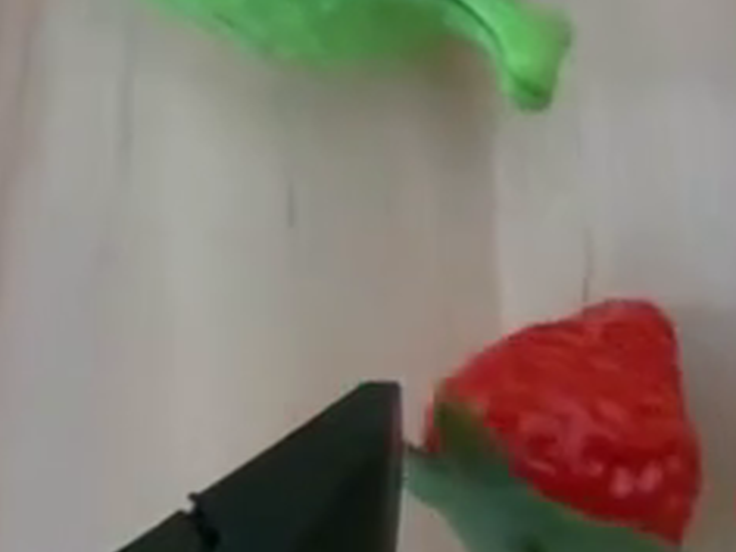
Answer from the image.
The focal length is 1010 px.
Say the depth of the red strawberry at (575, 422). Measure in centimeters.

Close to 10.5 cm.

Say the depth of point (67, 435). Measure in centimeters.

Close to 14.3 cm.

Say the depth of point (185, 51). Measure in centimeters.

Close to 14.1 cm.

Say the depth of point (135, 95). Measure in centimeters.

Close to 14.2 cm.

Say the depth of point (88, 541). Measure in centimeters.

Close to 14.2 cm.

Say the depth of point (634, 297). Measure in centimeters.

Close to 12.8 cm.

